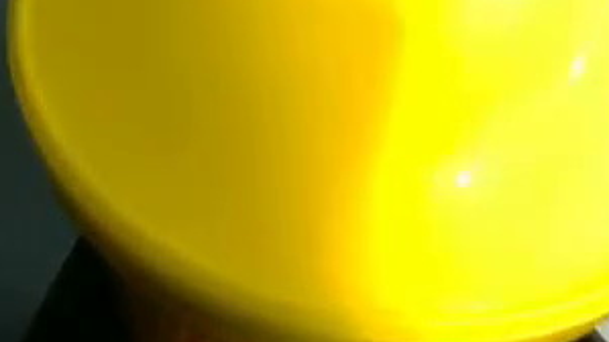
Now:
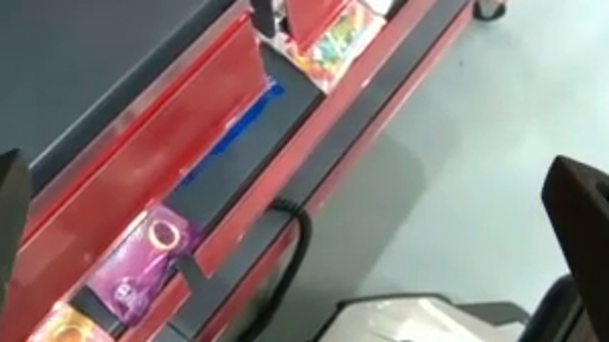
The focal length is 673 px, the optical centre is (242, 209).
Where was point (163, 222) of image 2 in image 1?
out of view
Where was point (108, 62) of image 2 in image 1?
out of view
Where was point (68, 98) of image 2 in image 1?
out of view
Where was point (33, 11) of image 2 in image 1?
out of view
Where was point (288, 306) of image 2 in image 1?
out of view
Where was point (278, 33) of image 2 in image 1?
out of view
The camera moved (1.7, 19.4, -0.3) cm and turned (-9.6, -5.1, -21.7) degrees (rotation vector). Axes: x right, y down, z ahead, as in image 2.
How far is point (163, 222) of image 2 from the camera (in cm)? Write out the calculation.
Same point in image 1: out of view, so can't triangulate
Depth by eye: about 63.0 cm
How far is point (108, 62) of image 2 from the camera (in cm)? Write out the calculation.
Same point in image 1: out of view, so can't triangulate
Depth by eye: about 23.1 cm
